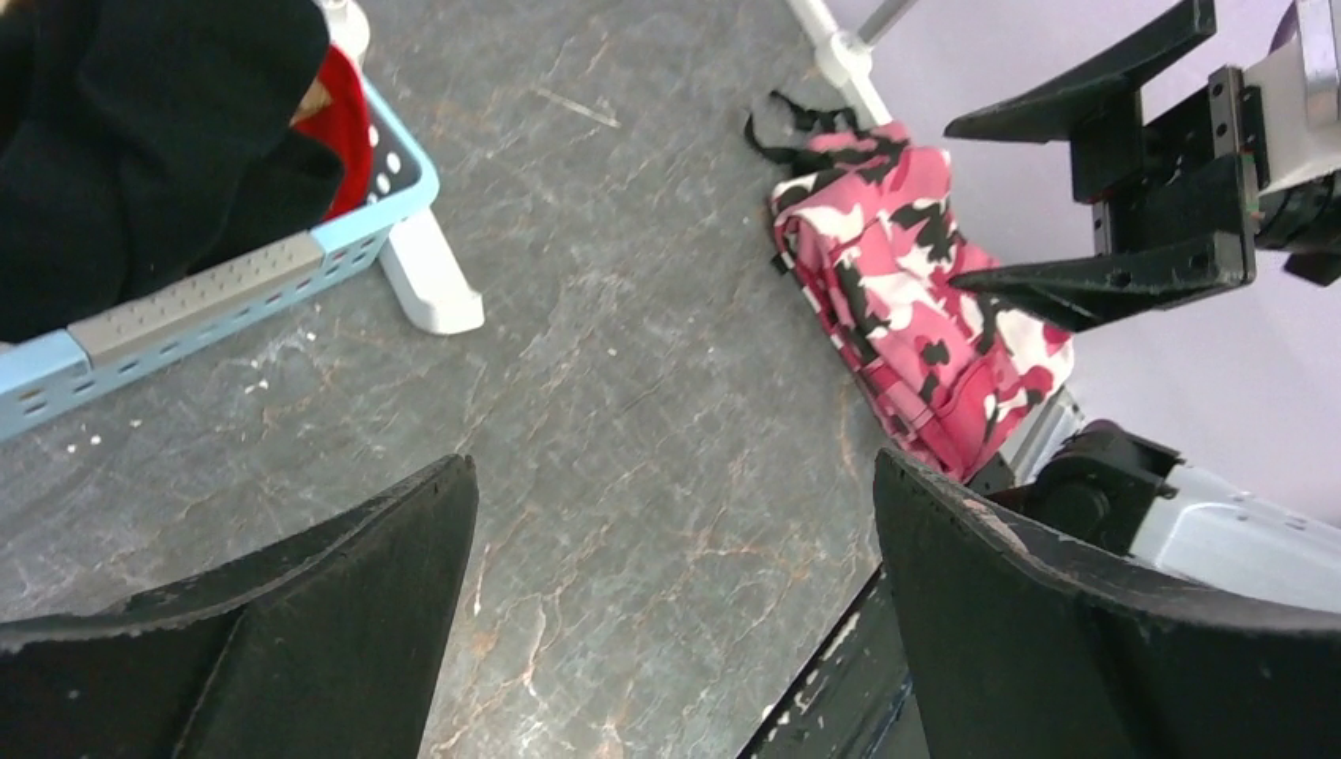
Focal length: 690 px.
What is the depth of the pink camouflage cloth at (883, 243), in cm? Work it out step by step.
Actual size ≈ 31.7 cm
Opposite edges: (812, 138), (1011, 433)
Size in the image = sqrt((1011 - 812)^2 + (433 - 138)^2) = 356 px
Depth = focal length * actual size / size in the image = 690 * 31.7 / 356 = 61.4 cm
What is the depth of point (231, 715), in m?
0.067
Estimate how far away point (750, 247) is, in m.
0.535
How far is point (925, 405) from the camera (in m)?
0.529
